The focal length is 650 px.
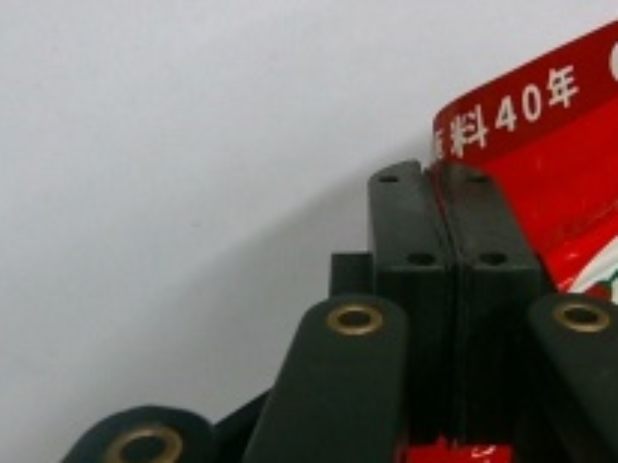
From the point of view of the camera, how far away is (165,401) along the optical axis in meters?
0.135

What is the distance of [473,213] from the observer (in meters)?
0.098

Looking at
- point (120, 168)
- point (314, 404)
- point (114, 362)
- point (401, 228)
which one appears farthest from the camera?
point (120, 168)

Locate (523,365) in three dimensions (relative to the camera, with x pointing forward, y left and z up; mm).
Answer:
(78, -27, -17)

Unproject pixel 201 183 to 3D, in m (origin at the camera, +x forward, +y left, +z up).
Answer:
(0.158, 0.025, 0.011)

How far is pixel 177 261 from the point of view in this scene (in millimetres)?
149

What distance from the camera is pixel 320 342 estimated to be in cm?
7.4

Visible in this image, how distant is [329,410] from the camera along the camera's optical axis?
63 millimetres

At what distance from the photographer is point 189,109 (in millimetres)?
168

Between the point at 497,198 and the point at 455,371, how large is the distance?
0.102 ft

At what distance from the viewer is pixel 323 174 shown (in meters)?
0.161

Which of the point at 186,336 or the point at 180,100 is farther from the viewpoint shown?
the point at 180,100

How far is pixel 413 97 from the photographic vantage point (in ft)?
0.569

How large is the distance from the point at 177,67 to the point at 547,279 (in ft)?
0.393

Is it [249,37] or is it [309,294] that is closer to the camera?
[309,294]

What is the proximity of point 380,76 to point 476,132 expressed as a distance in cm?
6.2

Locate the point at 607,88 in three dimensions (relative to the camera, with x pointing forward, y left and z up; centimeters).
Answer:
(12.8, -6.2, 3.0)

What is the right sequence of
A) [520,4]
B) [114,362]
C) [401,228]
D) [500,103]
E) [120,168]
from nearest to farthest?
[401,228] → [500,103] → [114,362] → [120,168] → [520,4]

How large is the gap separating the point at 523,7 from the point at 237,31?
86mm

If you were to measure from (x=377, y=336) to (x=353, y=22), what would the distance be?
131 mm

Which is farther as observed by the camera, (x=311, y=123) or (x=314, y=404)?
(x=311, y=123)

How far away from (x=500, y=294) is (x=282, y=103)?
102 mm

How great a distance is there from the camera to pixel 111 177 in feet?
0.518
